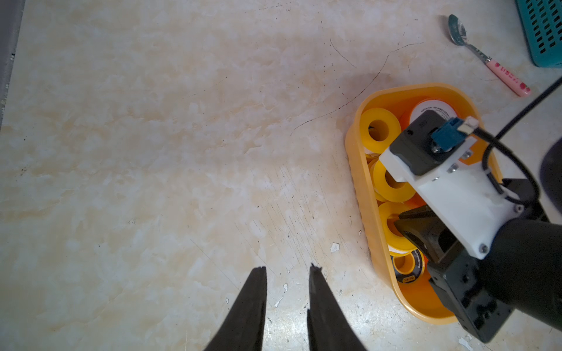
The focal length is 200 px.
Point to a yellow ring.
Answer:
(405, 268)

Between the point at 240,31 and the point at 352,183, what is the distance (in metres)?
0.279

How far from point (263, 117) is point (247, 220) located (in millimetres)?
139

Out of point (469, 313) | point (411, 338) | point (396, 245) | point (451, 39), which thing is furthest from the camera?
point (451, 39)

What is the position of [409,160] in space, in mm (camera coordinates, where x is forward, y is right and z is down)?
(142, 91, -6)

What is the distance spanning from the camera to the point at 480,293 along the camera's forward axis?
133 mm

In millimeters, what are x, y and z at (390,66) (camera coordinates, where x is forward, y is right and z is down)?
(319, 175, -156)

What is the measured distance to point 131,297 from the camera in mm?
237

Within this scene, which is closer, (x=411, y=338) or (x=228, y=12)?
(x=411, y=338)

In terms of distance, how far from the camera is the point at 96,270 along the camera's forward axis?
0.239 metres

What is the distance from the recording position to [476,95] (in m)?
0.320

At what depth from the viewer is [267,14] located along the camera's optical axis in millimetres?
320

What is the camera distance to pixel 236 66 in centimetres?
30.0

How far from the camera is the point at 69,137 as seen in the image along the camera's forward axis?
0.265m

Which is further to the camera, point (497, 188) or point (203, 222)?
point (203, 222)

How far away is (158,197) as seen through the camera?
259 mm

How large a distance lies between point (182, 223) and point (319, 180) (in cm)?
19.1

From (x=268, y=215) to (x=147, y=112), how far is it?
0.217m
